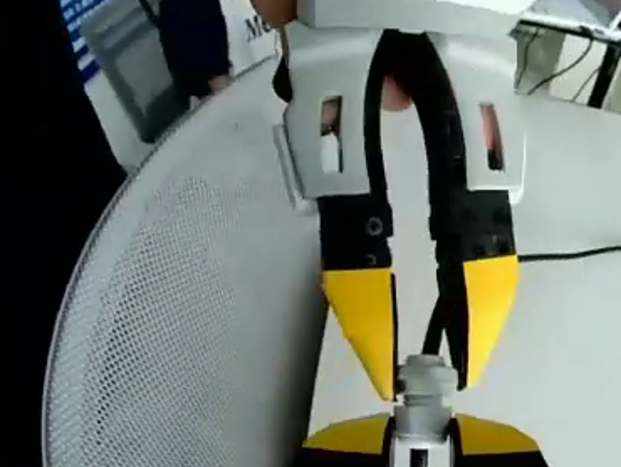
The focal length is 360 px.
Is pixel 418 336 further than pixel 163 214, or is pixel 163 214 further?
pixel 418 336

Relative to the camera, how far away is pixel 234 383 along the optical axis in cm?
25.7

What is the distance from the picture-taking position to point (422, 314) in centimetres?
28.2

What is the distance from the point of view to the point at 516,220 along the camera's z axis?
1.046 ft

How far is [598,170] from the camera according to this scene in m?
0.340

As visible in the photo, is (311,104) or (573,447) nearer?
(311,104)

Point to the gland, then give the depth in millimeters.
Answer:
[425,395], 102 millimeters

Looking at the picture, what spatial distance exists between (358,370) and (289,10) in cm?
24.6

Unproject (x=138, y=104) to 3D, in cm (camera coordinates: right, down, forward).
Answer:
(-42.0, -28.9, 72.6)

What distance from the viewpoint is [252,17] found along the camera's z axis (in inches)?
22.34

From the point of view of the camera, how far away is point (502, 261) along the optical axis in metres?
0.101

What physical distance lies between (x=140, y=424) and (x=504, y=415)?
0.844ft

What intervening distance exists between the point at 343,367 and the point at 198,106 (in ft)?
0.777

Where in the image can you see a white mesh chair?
(178, 382)

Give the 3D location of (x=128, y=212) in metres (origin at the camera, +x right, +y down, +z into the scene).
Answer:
(-0.127, -0.014, 0.221)

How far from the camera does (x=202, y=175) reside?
10.43 inches

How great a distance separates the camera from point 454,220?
0.339ft

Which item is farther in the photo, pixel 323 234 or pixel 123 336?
pixel 123 336

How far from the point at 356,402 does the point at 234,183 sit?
0.195 meters
